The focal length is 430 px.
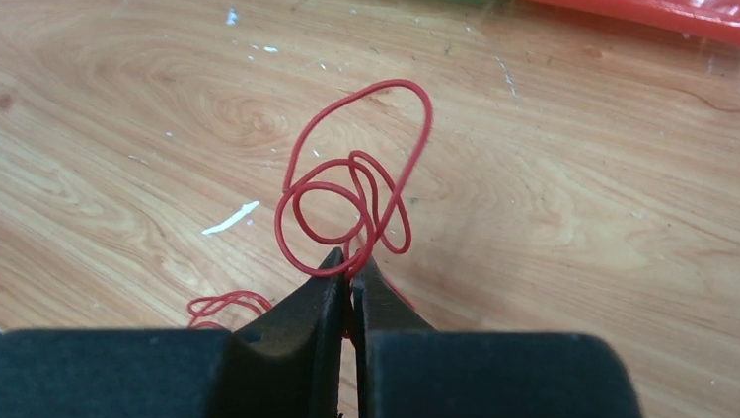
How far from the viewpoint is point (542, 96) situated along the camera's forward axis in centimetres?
20.8

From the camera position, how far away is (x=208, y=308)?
21.0cm

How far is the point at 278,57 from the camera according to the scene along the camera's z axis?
251 millimetres

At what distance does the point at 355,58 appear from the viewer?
239mm

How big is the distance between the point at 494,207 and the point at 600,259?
0.05 metres

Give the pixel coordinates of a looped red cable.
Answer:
[396, 150]

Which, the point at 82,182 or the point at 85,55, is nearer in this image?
the point at 82,182

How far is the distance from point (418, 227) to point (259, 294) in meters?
0.08

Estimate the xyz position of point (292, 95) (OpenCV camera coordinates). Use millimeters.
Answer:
(-44, -65, 240)

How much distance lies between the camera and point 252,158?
23.3cm

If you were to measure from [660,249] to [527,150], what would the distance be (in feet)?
0.23

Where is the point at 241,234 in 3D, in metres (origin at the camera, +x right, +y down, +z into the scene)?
(-0.067, 0.013, 0.219)

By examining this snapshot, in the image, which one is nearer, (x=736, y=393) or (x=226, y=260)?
(x=736, y=393)

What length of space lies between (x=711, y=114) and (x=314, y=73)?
0.20 meters

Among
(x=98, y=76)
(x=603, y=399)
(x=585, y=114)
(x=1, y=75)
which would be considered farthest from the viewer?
(x=1, y=75)

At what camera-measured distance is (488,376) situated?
3.2 centimetres

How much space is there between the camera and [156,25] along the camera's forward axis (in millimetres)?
283

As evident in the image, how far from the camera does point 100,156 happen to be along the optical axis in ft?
0.84
